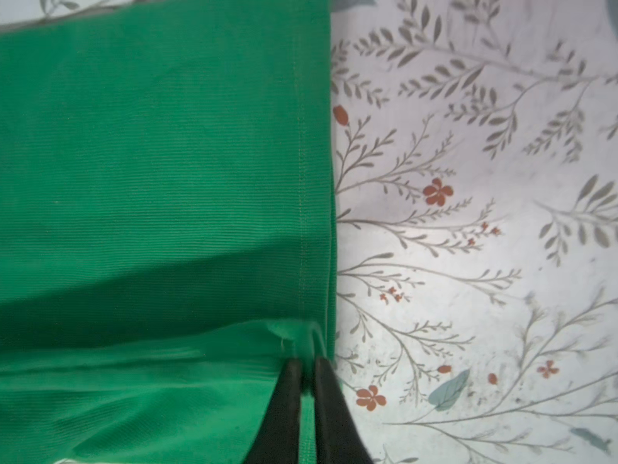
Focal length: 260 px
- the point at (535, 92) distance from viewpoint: 4.9 inches
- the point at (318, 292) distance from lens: 5.8 inches
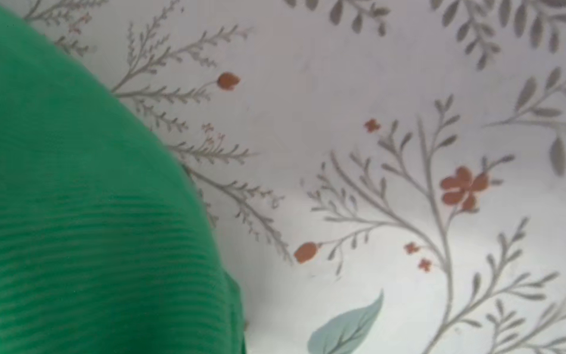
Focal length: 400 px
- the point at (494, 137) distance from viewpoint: 5.6 inches
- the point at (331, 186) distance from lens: 5.6 inches
